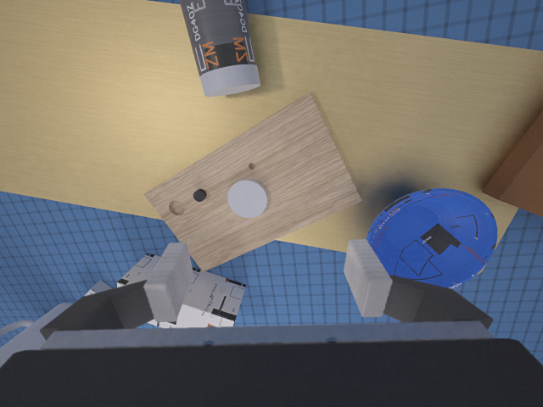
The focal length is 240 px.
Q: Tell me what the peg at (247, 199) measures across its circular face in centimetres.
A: roughly 4.5 centimetres
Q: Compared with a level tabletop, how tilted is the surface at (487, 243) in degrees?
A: roughly 66°
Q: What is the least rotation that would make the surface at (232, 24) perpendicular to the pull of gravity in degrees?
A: roughly 38°
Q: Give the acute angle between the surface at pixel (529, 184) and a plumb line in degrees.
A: roughly 90°
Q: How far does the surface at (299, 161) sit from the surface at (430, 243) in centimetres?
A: roughly 17.5 centimetres
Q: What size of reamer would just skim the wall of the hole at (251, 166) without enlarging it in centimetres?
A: roughly 0.7 centimetres
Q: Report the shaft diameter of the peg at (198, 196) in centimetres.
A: roughly 1.3 centimetres
